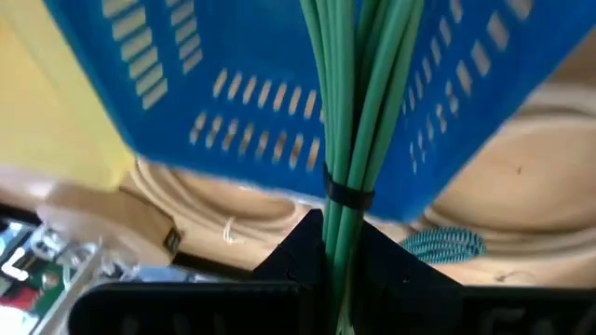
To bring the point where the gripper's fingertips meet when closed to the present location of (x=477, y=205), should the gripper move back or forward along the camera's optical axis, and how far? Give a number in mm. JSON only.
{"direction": "forward", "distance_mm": 75}

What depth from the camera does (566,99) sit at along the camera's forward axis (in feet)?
0.40

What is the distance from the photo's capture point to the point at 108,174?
271 millimetres

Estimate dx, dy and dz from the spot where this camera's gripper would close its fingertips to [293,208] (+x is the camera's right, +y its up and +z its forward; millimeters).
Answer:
(-16, -12, 132)

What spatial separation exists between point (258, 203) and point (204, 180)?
0.05m

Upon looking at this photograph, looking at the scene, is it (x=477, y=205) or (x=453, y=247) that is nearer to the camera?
(x=477, y=205)

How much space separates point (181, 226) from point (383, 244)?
11.69 inches

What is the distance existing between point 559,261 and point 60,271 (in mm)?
465

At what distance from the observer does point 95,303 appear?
1.40 inches

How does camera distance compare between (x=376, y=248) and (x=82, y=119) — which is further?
(x=82, y=119)

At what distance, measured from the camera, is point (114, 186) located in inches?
11.24

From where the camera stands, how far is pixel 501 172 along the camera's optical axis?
0.524ft

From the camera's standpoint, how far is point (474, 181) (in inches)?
6.68

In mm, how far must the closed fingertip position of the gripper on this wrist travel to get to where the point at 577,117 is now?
116

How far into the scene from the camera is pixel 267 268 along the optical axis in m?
0.07

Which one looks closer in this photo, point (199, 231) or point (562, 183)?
point (562, 183)

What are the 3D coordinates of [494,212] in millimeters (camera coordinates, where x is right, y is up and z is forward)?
(121, -26, 187)

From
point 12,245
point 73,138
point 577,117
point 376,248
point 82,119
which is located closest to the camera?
point 376,248

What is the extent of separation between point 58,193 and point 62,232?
72mm

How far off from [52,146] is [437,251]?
328mm

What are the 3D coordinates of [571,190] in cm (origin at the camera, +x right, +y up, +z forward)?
(14.3, -1.1, 15.8)

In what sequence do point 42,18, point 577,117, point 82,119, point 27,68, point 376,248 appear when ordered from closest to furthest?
point 376,248, point 577,117, point 42,18, point 27,68, point 82,119

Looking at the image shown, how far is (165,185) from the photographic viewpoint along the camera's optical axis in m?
0.26

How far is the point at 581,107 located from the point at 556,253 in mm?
132

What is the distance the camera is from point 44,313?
27.7 centimetres

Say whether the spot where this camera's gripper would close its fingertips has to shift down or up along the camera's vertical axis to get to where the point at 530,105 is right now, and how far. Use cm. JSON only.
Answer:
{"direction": "up", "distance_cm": 4.7}

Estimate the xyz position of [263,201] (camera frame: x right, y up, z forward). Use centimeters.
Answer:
(-3.0, -2.5, 24.4)
